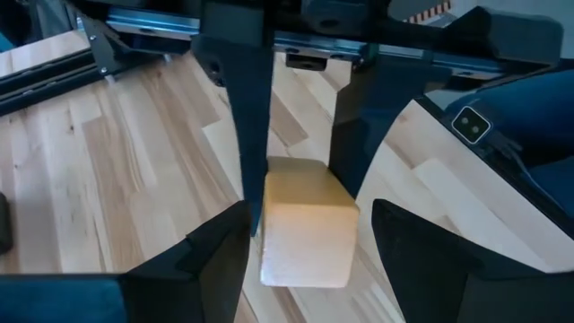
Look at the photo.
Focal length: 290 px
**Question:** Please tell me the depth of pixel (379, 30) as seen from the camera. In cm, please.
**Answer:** Roughly 11.9cm

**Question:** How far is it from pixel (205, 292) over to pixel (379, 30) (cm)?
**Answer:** Roughly 11.4cm

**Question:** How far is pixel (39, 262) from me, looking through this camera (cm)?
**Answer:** Roughly 34.7cm

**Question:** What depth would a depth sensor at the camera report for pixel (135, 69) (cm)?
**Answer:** Roughly 53.0cm

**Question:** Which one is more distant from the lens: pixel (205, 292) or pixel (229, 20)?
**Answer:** Pixel (229, 20)

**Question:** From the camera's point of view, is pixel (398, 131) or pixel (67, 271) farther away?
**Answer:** Pixel (398, 131)

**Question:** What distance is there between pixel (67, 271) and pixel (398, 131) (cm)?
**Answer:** Roughly 47.4cm

